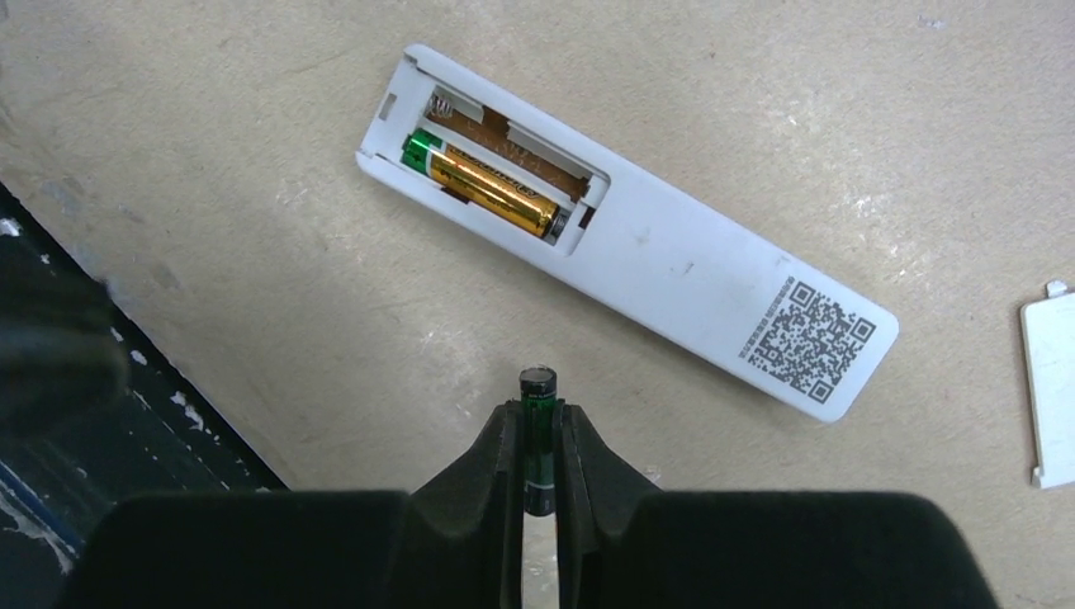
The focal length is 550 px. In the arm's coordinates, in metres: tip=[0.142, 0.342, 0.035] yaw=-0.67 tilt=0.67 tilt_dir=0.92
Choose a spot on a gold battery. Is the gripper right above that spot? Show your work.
Gold battery: at (460, 171)
Going straight down, the gripper lands at: (540, 409)
Offset right in the picture: about -0.020 m
Offset up in the picture: about 0.063 m
Picture right, in the arm's axes = (cos(yaw), sin(yaw)) = (cos(-0.67), sin(-0.67)) = (0.784, -0.621)
Picture up, in the arm's axes = (-sin(yaw), cos(yaw)) = (0.621, 0.784)
Move = offset right * picture right + offset up * picture up = -0.020 * (0.784, -0.621) + 0.063 * (0.621, 0.784) = (0.023, 0.062) m
Goal = tip + move = (0.142, 0.342) + (0.023, 0.062) = (0.165, 0.404) m
Length of the move = sqrt(0.023^2 + 0.062^2) = 0.066 m
Lined up (within 0.02 m)? 0.066 >= 0.02, so no
